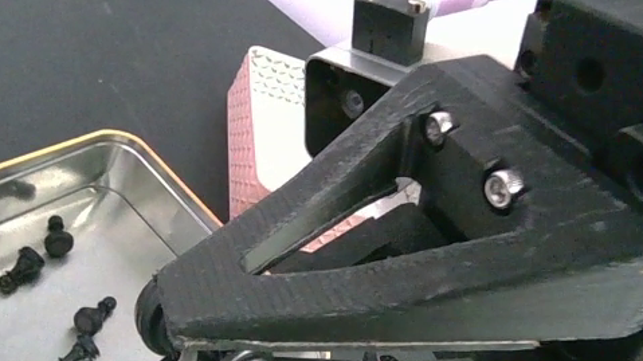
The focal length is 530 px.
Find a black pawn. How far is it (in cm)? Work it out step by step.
Pixel: (90, 320)
Edges: (78, 330), (112, 296)
Size in pixels = sqrt((112 - 78)^2 + (330 - 296)^2) = 48 px
Actual size ≈ 2.6 cm
Depth = focal length * actual size / size in pixels = 530 * 2.6 / 48 = 28.7 cm
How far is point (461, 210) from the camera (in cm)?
10.4
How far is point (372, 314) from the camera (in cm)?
8.3
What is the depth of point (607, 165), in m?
0.086
